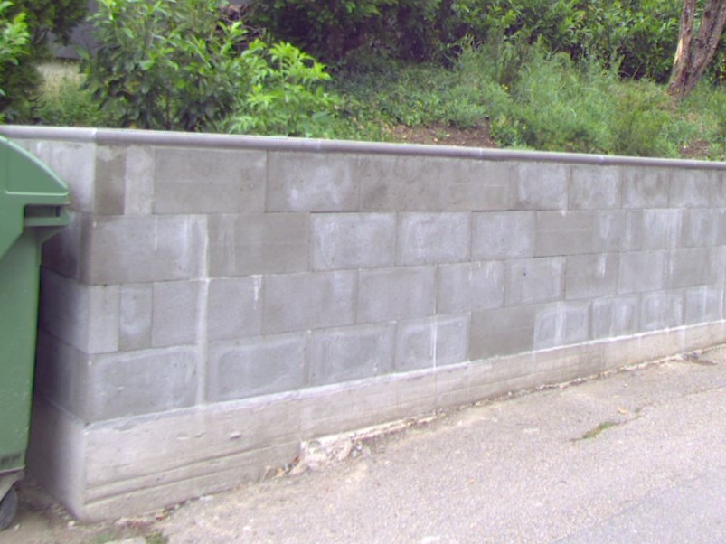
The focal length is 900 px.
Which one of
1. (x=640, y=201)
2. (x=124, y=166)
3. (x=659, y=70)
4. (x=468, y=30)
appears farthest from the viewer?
(x=659, y=70)

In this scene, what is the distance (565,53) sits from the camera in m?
9.43

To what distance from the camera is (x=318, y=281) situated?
4.01 metres

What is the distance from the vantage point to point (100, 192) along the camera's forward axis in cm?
337

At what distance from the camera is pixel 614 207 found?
206 inches

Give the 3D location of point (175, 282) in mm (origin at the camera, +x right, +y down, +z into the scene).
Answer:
(-728, 34, 3596)

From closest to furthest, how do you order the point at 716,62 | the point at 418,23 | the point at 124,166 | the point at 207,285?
the point at 124,166, the point at 207,285, the point at 418,23, the point at 716,62

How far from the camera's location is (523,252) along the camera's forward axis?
190 inches

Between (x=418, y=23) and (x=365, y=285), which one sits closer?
(x=365, y=285)

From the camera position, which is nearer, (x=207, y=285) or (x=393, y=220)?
(x=207, y=285)

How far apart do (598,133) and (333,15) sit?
2352 millimetres

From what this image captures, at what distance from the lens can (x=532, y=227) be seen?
485cm

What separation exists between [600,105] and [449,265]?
14.9 feet

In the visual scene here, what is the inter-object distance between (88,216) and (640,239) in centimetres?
339

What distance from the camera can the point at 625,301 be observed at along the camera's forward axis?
5.42 metres

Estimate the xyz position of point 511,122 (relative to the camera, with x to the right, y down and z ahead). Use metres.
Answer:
(1.18, -1.13, 6.97)

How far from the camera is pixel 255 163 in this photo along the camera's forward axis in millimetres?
3728

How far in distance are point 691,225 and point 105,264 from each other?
3.92 metres

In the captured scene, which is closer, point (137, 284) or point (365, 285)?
point (137, 284)

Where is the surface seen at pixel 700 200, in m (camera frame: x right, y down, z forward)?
(2.25, -0.46, 5.82)

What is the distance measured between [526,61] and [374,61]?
2558 millimetres

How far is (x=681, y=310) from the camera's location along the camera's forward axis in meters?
5.79

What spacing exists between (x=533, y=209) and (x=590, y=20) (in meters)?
6.56
